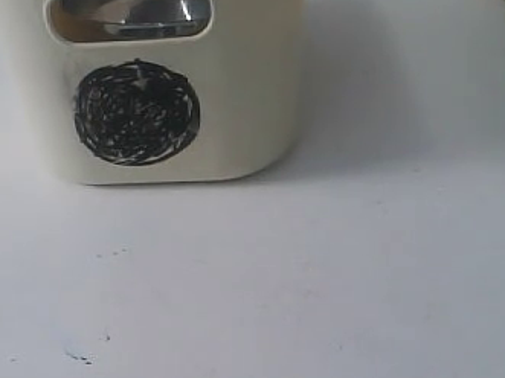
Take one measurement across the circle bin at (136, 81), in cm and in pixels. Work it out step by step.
Physical span: about 15.4 cm
Edge pixels: (2, 48), (301, 48)
Apparent span = 301 - 2 = 299 px
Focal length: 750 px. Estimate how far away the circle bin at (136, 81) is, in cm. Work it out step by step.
Distance = focal length * physical span / apparent span = 750 * 15.4 / 299 = 38.6 cm
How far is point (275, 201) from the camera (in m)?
0.407
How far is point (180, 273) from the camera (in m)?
0.369
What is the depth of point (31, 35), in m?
0.367
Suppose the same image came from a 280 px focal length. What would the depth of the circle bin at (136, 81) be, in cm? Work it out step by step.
Distance = focal length * physical span / apparent span = 280 * 15.4 / 299 = 14.4 cm
